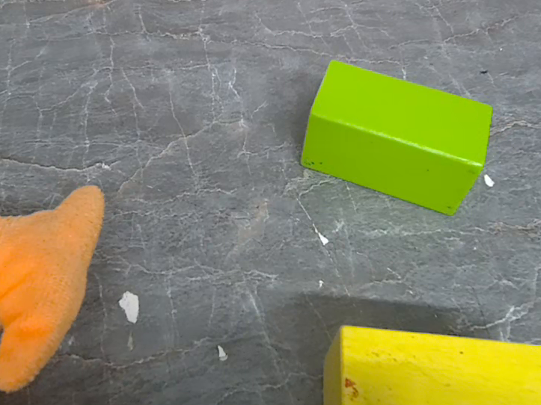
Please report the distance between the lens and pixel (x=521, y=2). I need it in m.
0.269
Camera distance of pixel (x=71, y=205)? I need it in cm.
14.6
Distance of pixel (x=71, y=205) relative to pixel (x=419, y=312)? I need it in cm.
11.7
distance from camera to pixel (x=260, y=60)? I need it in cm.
23.0
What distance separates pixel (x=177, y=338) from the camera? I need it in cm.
15.8
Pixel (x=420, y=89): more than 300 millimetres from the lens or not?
no
